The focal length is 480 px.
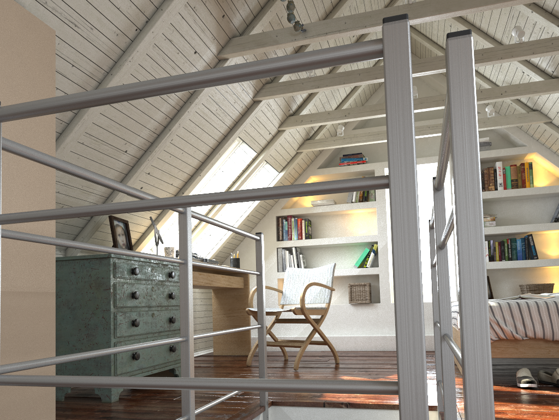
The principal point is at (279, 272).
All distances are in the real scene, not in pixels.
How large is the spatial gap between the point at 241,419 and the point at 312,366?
166cm

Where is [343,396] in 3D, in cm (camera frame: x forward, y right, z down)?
(243, 32, 63)

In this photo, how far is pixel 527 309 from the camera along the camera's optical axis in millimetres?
2608

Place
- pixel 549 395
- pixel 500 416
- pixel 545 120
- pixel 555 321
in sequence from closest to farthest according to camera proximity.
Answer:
pixel 500 416 < pixel 549 395 < pixel 555 321 < pixel 545 120

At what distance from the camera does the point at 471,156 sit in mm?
608

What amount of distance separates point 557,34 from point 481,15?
66 centimetres

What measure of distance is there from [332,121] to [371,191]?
1.21m

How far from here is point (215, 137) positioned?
3290mm

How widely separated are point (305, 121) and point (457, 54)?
3.30 metres

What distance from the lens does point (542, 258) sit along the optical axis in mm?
4465

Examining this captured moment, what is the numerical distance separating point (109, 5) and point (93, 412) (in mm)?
1786

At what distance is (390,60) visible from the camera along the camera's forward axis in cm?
58

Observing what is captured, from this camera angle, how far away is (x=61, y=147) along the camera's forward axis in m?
2.31

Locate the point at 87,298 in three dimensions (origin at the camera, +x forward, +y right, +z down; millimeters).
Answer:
(2531, -1014, 139)

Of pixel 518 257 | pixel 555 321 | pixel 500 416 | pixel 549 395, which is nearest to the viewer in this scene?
pixel 500 416

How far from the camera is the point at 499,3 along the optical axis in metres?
2.29

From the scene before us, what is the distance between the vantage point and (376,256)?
490 cm

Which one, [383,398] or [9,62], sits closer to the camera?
[9,62]

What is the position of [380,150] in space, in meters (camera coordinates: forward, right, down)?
(4.94, 1.04, -1.25)

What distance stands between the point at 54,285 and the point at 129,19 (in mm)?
1226

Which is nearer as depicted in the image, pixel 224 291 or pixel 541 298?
pixel 541 298

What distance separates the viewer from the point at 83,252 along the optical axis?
314 cm

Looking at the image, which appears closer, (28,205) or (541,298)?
(28,205)
